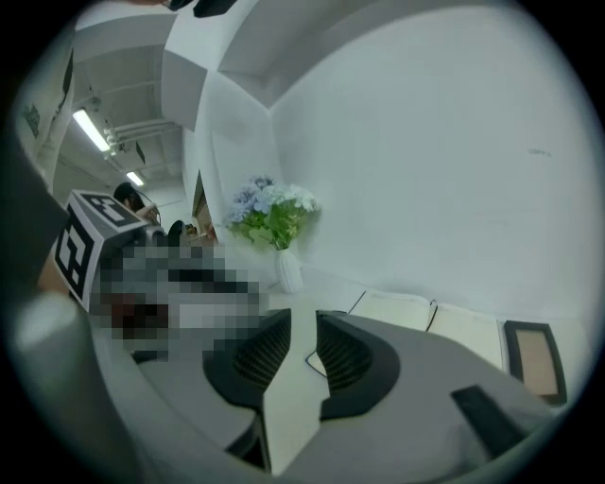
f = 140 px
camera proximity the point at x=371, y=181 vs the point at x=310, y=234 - The point at x=371, y=181.
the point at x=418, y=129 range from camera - 15.1 cm.
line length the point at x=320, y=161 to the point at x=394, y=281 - 31.2 cm.
